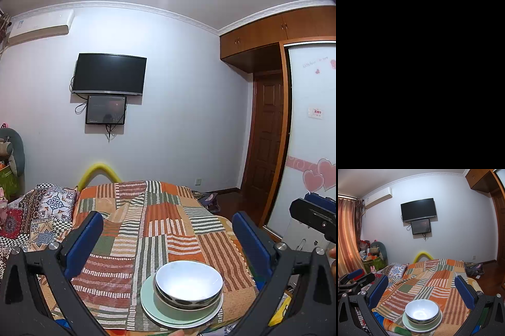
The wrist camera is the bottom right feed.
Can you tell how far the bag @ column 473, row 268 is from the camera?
The camera is 133 centimeters from the bag @ column 473, row 268.
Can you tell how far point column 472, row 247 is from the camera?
The camera is 160 centimeters from point column 472, row 247.
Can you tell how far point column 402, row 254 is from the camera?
The camera is 183 centimeters from point column 402, row 254.
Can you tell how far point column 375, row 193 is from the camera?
The camera is 138 centimeters from point column 375, row 193.
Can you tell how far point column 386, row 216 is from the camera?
The camera is 164 centimeters from point column 386, row 216.
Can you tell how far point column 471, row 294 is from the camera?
The camera is 7 centimeters from point column 471, row 294.
